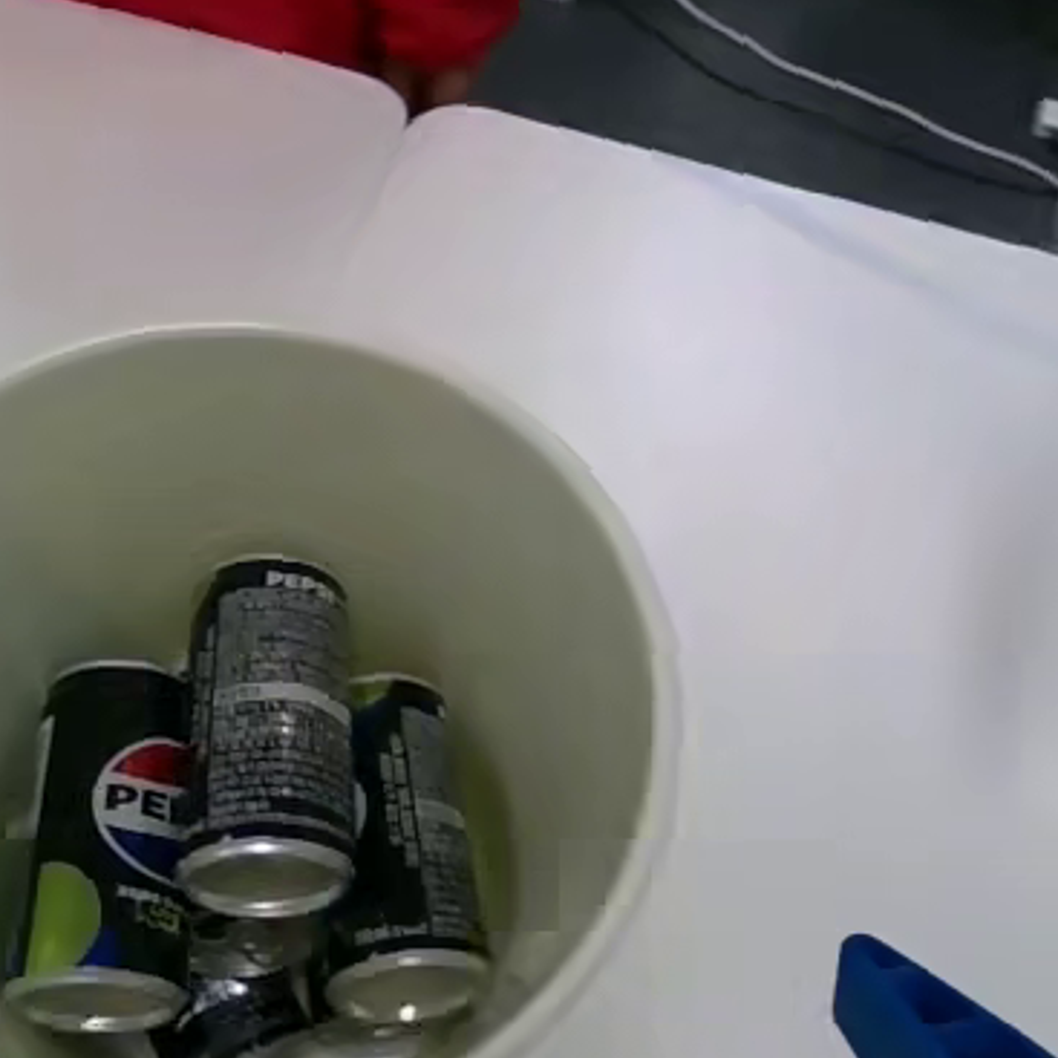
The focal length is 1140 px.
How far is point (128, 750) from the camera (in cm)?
33.9
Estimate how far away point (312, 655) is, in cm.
34.4
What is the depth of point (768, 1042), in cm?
44.5
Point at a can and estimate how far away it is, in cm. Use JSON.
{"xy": [102, 921], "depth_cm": 30.9}
